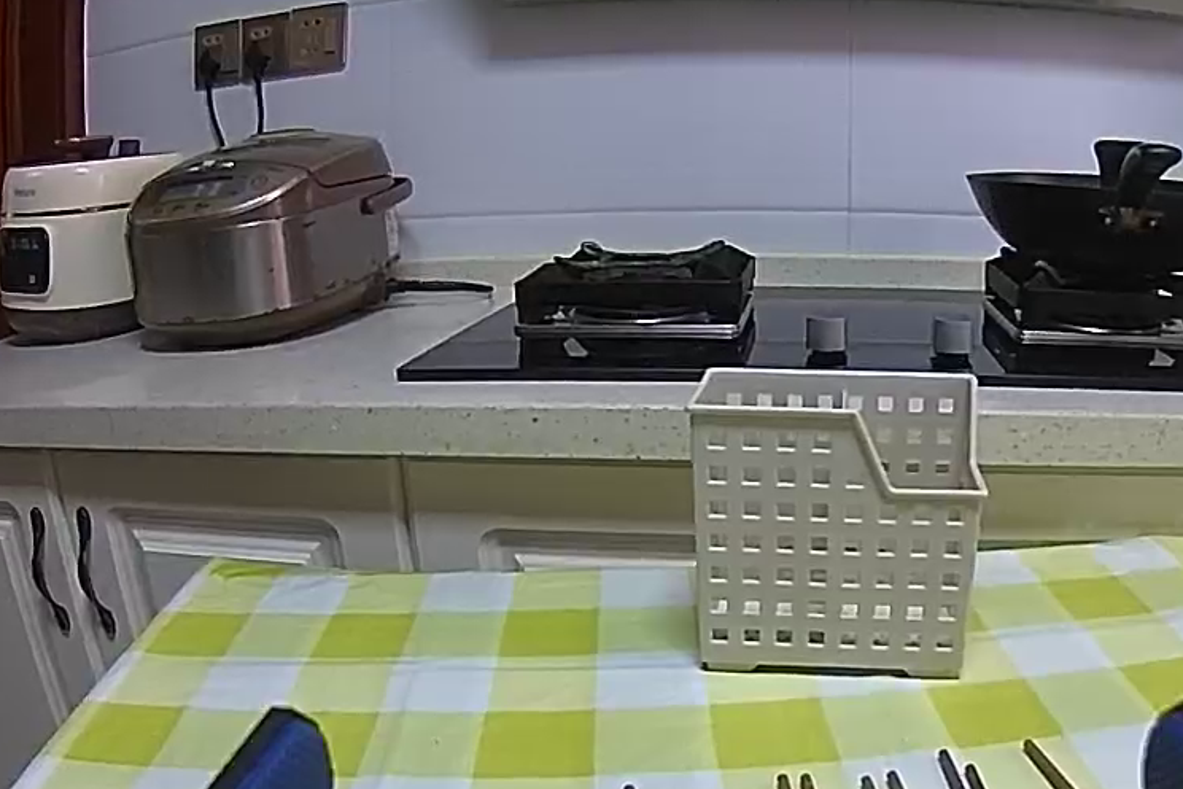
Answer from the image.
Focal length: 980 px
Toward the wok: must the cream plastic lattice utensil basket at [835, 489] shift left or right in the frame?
right

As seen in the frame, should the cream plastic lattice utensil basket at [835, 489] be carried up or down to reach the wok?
up

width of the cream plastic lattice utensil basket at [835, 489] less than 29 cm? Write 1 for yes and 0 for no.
1

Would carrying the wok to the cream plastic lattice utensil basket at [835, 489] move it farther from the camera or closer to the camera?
closer

